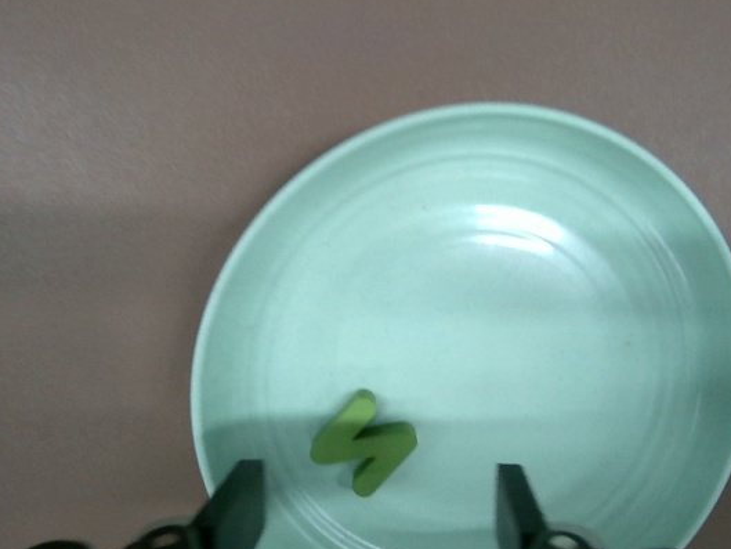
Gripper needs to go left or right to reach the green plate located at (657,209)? right
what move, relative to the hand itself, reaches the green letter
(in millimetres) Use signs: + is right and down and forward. -8, -7, +30
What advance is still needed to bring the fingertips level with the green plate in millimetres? 32
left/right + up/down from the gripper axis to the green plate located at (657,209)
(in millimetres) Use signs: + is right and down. +96, -91
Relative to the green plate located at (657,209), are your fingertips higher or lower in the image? lower
